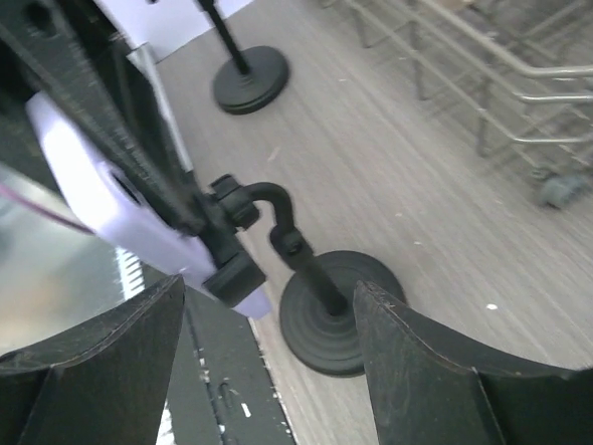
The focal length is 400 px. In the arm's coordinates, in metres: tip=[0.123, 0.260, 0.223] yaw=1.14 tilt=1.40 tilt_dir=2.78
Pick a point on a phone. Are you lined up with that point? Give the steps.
Phone: at (104, 192)
Spot straight below the gripper: (363, 380)
Gap right in the picture ≈ -0.027 m
Gap up in the picture ≈ 0.009 m
Picture right, in the arm's axes = (cos(yaw), sin(yaw)) = (cos(1.14), sin(1.14)) = (0.418, 0.909)
Picture up, in the arm's axes = (-sin(yaw), cos(yaw)) = (-0.909, 0.418)
Move = gap right × picture right + gap up × picture up = -0.027 × (0.418, 0.909) + 0.009 × (-0.909, 0.418) = (-0.019, -0.021) m
New position = tip + move = (0.123, 0.260) + (-0.019, -0.021) = (0.104, 0.239) m
Distance to move = √((-0.019)² + (-0.021)²) = 0.028 m
Lined up (within 0.02 m)? 0.028 ≥ 0.02, so no
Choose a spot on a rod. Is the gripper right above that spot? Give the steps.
Rod: at (226, 34)
Spot straight below the gripper: (363, 380)
Gap right in the picture ≈ -0.106 m
Gap up in the picture ≈ 0.382 m
Picture right, in the arm's axes = (cos(yaw), sin(yaw)) = (cos(1.14), sin(1.14)) = (0.418, 0.909)
Picture up, in the arm's axes = (-sin(yaw), cos(yaw)) = (-0.909, 0.418)
Move = gap right × picture right + gap up × picture up = -0.106 × (0.418, 0.909) + 0.382 × (-0.909, 0.418) = (-0.392, 0.063) m
New position = tip + move = (0.123, 0.260) + (-0.392, 0.063) = (-0.269, 0.323) m
Distance to move = √((-0.392)² + 0.063²) = 0.397 m
Lined up (within 0.02 m)? 0.397 ≥ 0.02, so no
